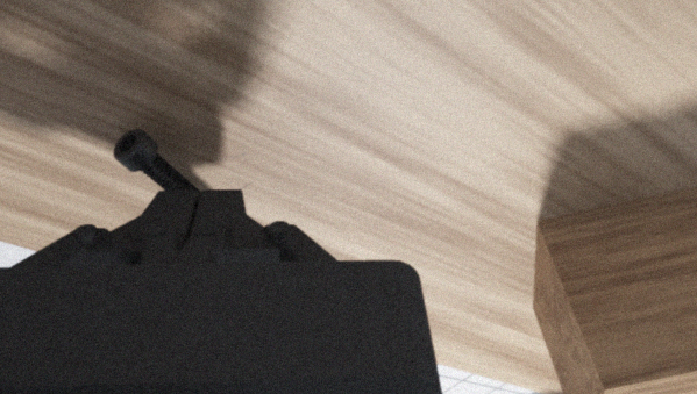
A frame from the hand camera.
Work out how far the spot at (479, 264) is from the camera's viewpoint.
23.2 cm.

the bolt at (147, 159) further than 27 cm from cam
No.

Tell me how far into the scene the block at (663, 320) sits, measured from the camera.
19.0 cm.

